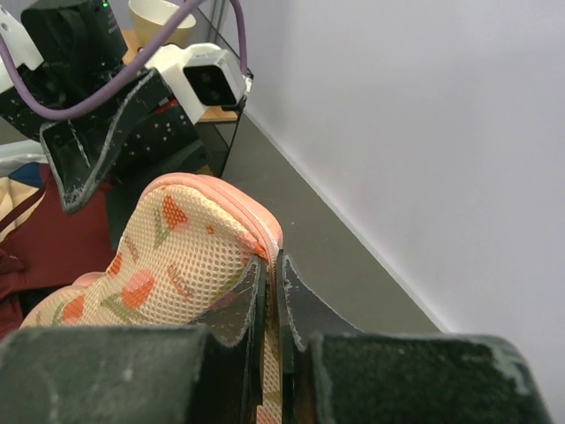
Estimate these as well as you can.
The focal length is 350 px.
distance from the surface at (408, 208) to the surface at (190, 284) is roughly 0.599 metres
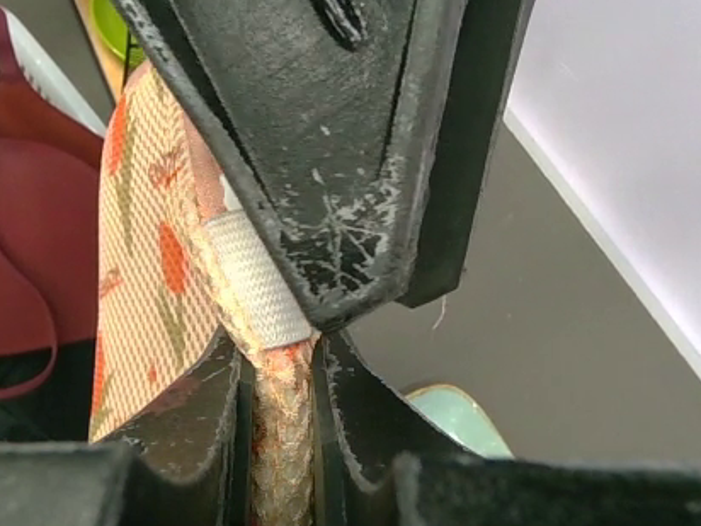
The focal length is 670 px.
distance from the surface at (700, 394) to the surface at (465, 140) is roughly 0.603 metres
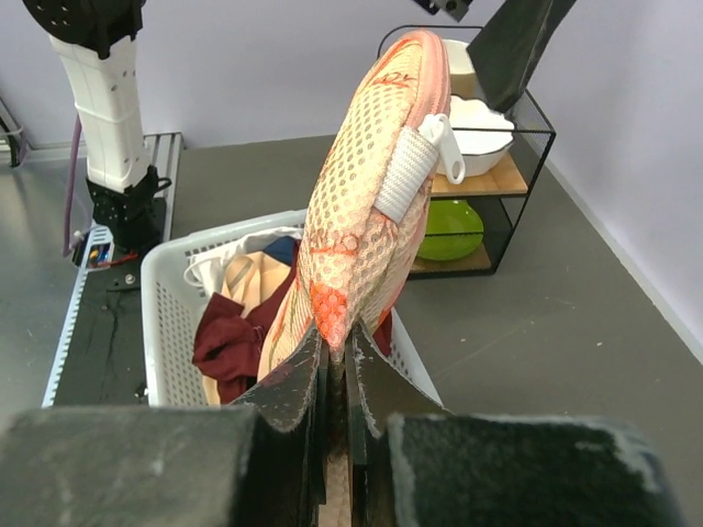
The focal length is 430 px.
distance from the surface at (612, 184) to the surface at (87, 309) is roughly 0.852 metres
